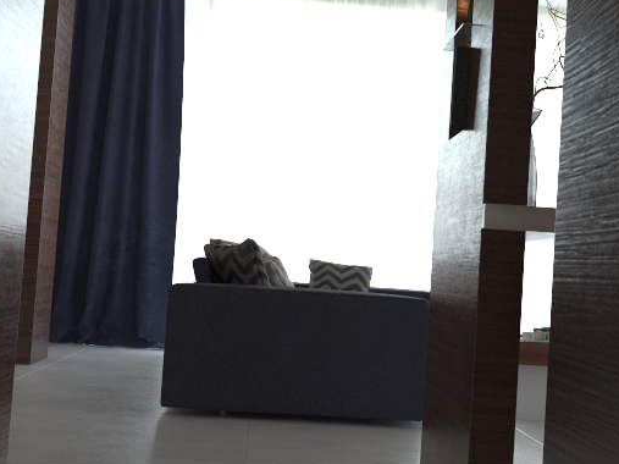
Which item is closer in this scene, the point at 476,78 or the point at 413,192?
the point at 476,78

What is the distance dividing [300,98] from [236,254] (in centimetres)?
332

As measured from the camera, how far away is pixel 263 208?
24.6 feet

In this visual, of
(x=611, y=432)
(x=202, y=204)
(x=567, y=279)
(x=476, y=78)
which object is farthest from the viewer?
(x=202, y=204)

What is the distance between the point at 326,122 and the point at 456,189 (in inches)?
182

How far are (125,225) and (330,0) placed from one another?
2126mm

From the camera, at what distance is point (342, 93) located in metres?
7.57

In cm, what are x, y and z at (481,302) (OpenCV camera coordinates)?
(41, 17, 256)

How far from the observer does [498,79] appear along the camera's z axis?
2578mm

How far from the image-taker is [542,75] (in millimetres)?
7590

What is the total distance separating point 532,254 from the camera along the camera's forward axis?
754cm

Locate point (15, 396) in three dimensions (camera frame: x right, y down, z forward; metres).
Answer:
(-1.19, 0.66, 4.40)

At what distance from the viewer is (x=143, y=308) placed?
735 cm

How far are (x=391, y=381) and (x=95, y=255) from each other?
3646 mm

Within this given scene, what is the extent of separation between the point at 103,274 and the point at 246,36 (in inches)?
75.2

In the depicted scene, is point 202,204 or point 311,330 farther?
point 202,204

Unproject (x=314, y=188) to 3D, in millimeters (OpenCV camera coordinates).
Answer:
(36, -305, 7553)

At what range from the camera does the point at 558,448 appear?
180cm

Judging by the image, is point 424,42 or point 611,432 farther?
point 424,42

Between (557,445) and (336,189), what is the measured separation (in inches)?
227

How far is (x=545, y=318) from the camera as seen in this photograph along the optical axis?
7.51m

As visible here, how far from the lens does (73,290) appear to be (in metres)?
7.35

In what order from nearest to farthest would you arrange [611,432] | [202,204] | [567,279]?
[611,432]
[567,279]
[202,204]
